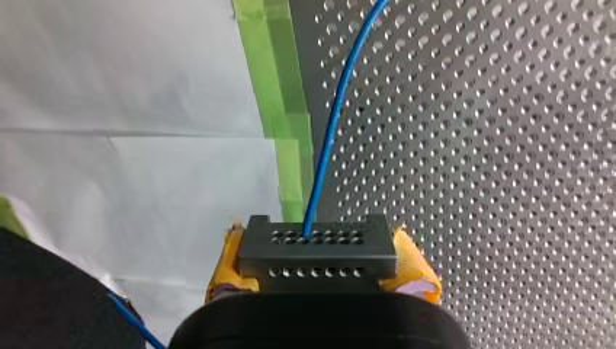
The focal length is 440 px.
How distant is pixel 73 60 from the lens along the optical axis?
1.488ft

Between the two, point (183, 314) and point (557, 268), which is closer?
point (557, 268)

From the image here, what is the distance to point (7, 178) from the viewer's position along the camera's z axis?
0.554 m

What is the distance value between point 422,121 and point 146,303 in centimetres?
49.5

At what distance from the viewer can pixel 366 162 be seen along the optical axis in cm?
46.2

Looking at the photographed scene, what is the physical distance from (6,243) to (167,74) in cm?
36.0

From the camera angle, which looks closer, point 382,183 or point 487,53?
point 487,53

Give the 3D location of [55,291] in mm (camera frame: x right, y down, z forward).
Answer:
(-350, 144, 606)

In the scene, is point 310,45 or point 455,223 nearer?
point 310,45

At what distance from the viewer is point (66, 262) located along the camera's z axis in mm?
631

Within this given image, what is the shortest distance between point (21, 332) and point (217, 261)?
258mm

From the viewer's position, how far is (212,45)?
16.43 inches

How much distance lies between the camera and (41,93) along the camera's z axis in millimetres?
484

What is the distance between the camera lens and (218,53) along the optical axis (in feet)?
1.379

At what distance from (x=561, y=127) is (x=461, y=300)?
0.243m

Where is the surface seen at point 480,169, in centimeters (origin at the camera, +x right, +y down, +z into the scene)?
(17.2, -1.8, 44.3)

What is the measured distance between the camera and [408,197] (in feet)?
1.554

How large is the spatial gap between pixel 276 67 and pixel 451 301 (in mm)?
353

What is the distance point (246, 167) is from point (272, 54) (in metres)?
0.132

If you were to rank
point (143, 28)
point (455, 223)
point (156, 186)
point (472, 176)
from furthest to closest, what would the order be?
point (156, 186), point (455, 223), point (472, 176), point (143, 28)

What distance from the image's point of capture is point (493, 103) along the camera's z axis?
1.337 feet

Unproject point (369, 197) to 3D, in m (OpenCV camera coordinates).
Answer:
(0.066, 0.011, 0.481)

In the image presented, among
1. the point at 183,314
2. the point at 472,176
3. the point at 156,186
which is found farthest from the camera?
the point at 183,314
